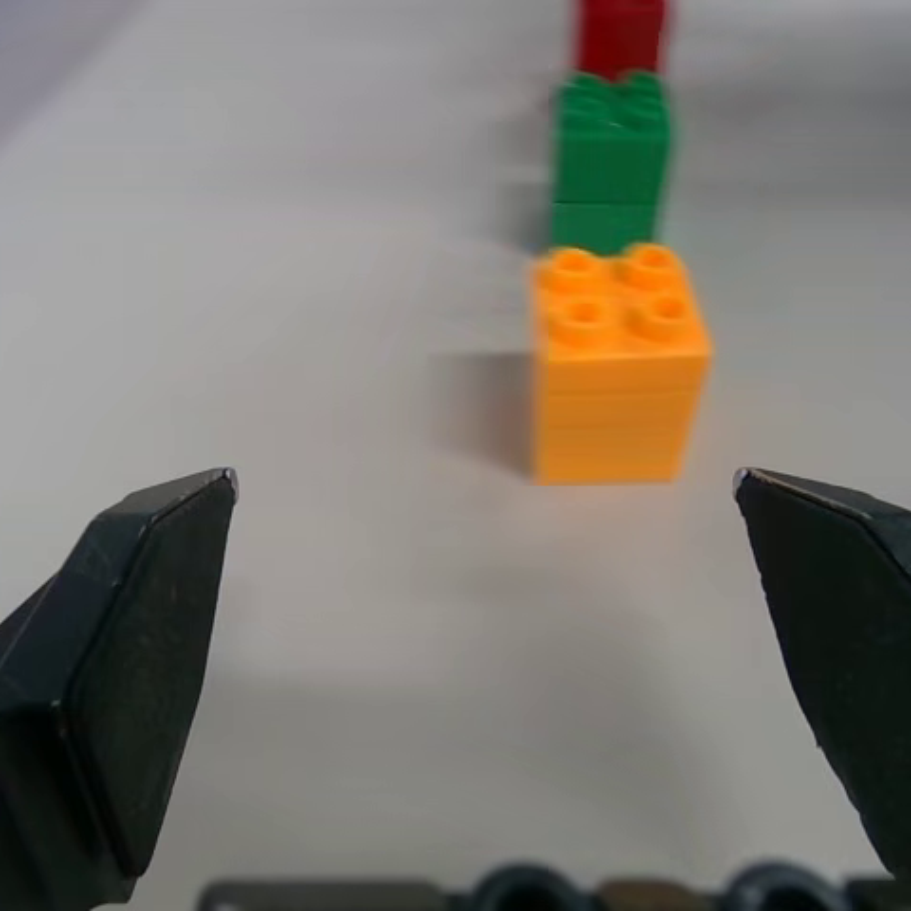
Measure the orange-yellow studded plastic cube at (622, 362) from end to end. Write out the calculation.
True span ~ 4.6 cm
Endpoints: (621, 255), (624, 481)
Apparent span = sqrt((624 - 621)**2 + (481 - 255)**2) = 226 px
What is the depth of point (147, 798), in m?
0.07
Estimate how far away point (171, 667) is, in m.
0.08
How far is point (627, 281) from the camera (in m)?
0.15
